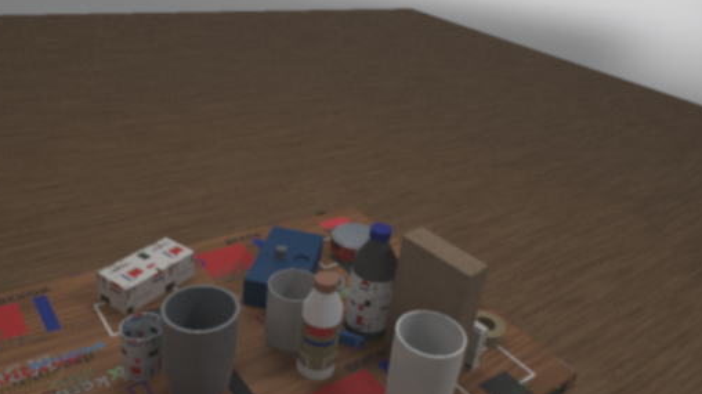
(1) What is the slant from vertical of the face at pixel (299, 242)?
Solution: 90 deg
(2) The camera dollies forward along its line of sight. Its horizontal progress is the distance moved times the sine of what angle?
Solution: 63 deg
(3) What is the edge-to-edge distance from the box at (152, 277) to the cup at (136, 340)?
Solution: 8.1 centimeters
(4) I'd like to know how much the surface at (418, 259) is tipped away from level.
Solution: 90 deg
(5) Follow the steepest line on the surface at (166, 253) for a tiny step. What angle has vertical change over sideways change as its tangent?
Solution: 0 deg
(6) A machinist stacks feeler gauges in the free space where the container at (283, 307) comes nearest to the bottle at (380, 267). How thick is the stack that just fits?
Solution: 4.5 centimeters
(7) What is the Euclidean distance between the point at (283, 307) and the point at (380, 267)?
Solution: 13.9 centimeters
